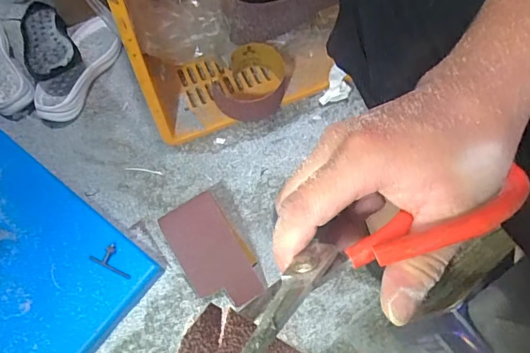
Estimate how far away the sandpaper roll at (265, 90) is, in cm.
83.2
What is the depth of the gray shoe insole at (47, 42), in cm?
91.0
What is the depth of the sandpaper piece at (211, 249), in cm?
72.3
